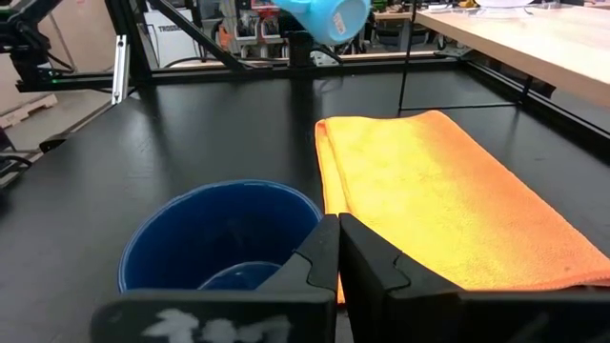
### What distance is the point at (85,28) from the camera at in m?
3.189

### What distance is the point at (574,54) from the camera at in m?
0.221

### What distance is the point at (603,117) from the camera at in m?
0.427

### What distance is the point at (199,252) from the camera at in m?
0.220

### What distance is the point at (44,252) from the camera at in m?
0.283

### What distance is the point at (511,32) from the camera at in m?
0.293

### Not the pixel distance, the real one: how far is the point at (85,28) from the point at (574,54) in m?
4.159

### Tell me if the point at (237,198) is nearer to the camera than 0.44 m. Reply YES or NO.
YES

